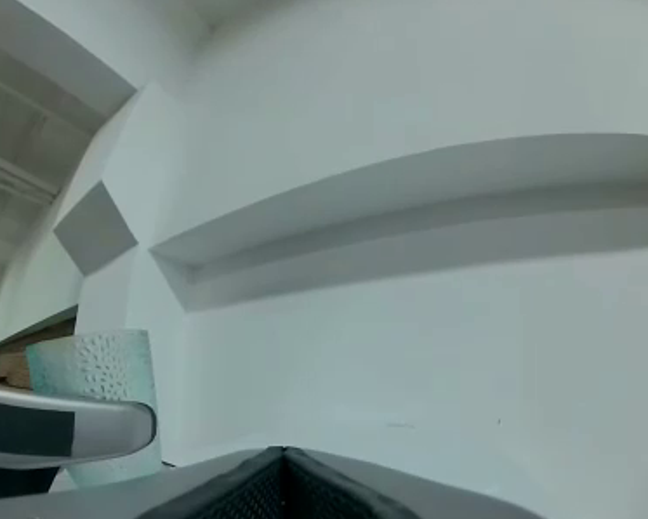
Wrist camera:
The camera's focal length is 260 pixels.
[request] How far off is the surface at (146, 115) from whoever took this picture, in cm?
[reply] 70.9 cm
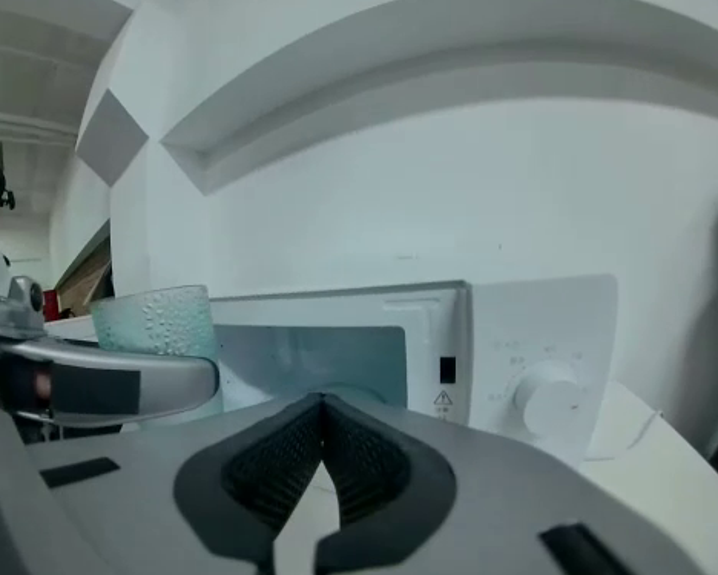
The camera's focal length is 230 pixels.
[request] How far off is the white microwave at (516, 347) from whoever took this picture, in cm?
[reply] 12.3 cm
